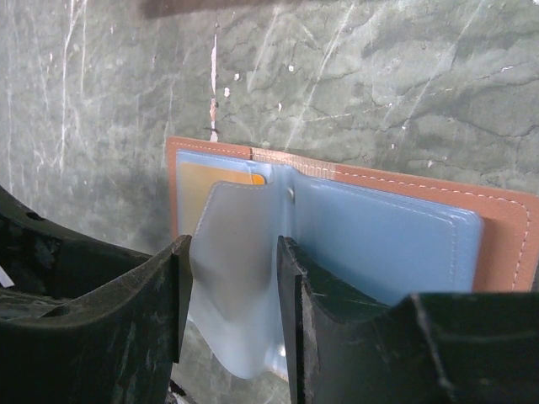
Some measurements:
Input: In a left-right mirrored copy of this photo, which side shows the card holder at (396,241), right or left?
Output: left
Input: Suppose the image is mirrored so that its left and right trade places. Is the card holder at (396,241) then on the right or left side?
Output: left
